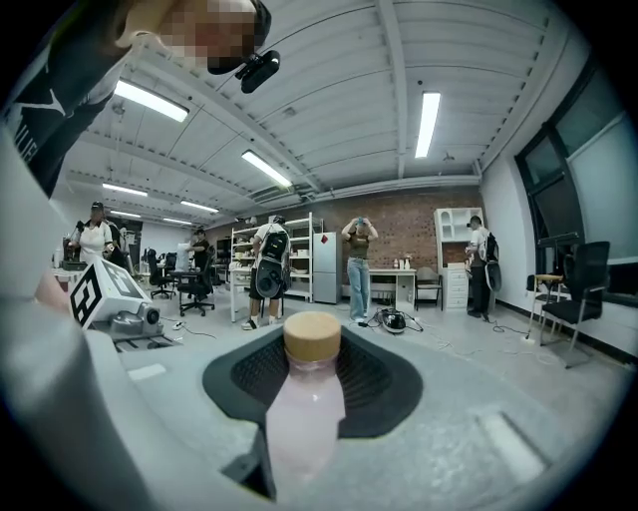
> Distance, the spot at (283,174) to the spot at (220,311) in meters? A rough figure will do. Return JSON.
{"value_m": 3.1}
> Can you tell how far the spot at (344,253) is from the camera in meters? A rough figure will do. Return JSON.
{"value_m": 3.6}
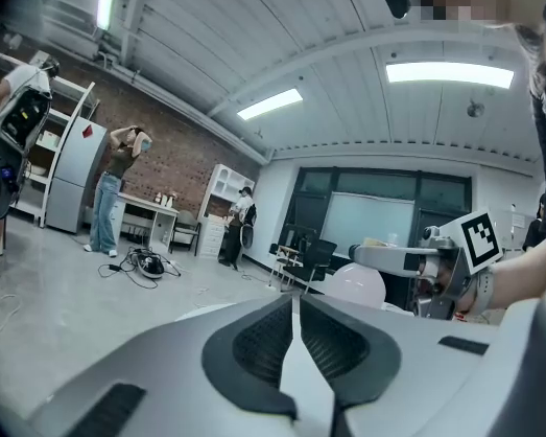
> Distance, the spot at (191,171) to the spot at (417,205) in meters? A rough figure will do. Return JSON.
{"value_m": 4.3}
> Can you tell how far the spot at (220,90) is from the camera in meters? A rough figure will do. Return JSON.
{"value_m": 2.3}
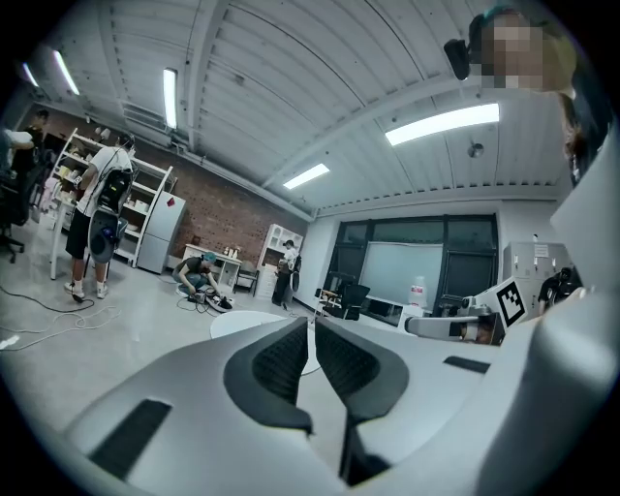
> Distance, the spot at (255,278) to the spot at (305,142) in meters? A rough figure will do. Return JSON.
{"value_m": 3.0}
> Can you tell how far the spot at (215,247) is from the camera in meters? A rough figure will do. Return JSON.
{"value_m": 3.1}
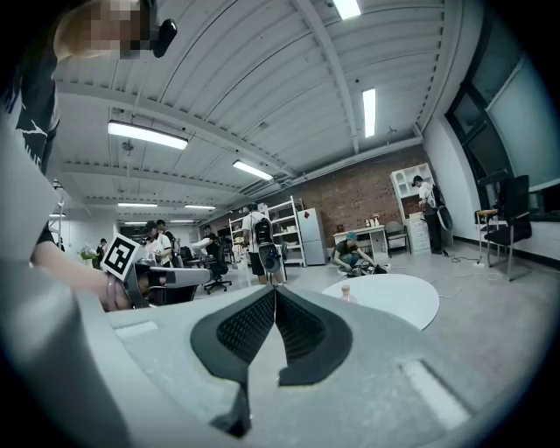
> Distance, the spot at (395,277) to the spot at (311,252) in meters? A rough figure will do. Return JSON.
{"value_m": 2.9}
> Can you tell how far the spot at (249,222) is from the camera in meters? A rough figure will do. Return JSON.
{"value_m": 2.1}
